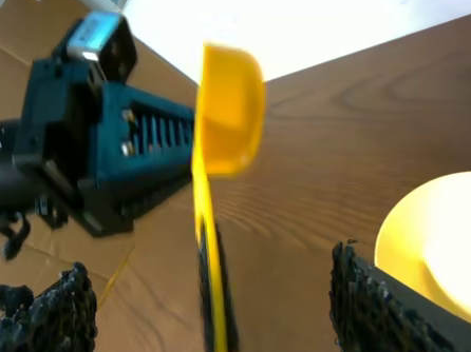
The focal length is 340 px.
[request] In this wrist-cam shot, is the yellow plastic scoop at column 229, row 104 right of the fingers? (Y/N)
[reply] Y
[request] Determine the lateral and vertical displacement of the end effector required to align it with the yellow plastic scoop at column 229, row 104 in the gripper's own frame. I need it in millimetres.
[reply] right 12 mm, then up 37 mm
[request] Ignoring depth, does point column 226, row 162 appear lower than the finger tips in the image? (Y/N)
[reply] N
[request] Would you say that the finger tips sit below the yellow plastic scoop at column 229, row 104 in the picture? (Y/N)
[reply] Y
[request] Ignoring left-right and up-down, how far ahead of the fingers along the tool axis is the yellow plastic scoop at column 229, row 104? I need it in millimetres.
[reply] 63 mm
